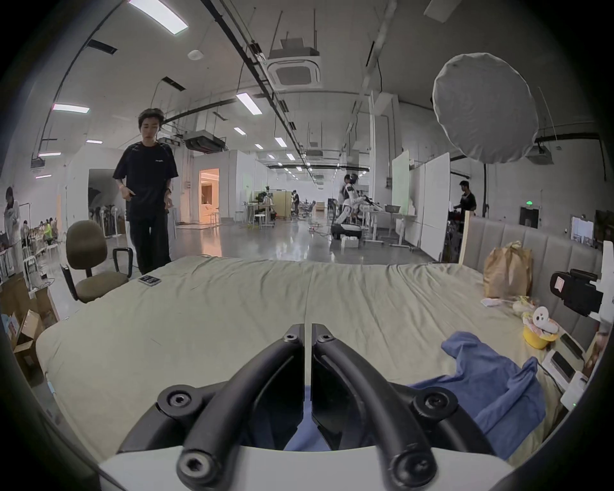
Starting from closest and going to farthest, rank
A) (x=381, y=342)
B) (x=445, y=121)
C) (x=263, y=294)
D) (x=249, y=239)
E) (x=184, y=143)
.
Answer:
(x=381, y=342) < (x=263, y=294) < (x=445, y=121) < (x=249, y=239) < (x=184, y=143)

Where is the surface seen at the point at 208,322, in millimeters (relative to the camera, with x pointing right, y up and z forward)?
(-295, -227, 465)

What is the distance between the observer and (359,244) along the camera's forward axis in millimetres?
3775

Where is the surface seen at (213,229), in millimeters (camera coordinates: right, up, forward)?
(-3015, 525, 5365)

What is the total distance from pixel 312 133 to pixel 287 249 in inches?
234.24

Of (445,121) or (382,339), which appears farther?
(445,121)

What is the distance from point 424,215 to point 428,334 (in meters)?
3.358

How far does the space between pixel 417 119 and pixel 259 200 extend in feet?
22.393

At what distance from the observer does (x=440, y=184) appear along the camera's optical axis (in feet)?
7.678

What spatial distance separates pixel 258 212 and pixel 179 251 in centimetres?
344.7

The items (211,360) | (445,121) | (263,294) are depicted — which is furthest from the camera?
(445,121)

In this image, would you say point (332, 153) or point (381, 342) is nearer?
point (381, 342)

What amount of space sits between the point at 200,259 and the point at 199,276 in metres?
0.293

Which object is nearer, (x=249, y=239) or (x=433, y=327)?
(x=433, y=327)

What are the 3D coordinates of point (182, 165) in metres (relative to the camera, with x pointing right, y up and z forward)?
(-4.908, 3.178, 5.610)

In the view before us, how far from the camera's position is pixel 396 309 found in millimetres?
563

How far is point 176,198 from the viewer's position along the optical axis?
5711mm

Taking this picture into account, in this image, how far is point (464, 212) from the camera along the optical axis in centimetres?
293.4

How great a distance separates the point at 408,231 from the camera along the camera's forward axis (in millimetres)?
3866

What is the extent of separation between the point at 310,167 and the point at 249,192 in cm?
268.5

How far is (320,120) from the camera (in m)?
6.121

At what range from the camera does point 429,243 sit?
2837mm

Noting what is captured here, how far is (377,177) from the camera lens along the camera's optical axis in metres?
5.296
